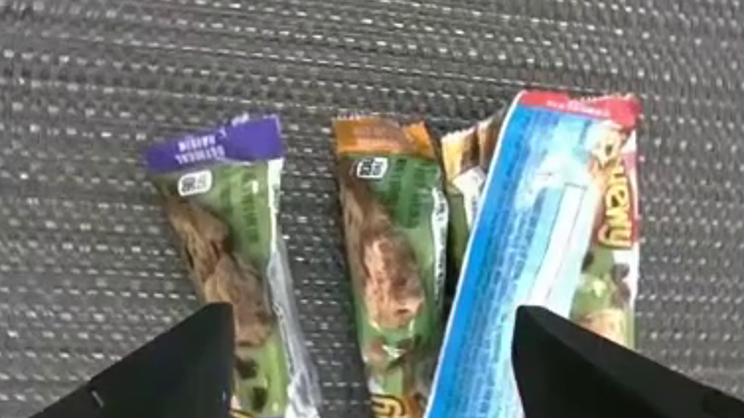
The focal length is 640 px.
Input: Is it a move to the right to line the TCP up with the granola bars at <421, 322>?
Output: Yes.
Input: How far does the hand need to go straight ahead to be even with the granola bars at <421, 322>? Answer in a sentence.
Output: For the fingertips to be even with the granola bars at <421, 322>, the arm must advance 3.1 inches.
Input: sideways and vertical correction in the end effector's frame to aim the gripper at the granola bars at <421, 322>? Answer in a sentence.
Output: Aligning the claw with the granola bars at <421, 322> in the gripper's own frame takes 0.8 inches right and 1.6 inches down.
